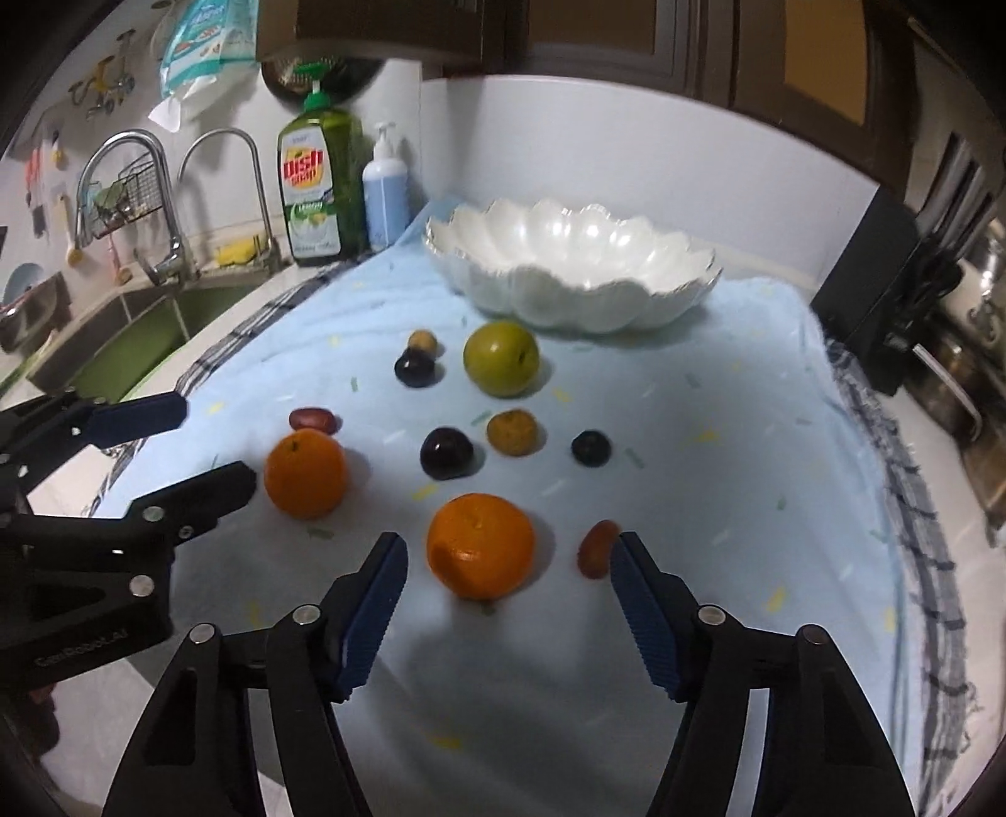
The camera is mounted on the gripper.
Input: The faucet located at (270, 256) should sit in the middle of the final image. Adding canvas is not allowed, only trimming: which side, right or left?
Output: right
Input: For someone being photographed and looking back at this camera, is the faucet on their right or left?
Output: right
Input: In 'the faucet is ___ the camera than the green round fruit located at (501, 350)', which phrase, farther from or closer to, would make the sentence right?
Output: farther from
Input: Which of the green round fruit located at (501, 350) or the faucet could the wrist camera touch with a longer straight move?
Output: the faucet
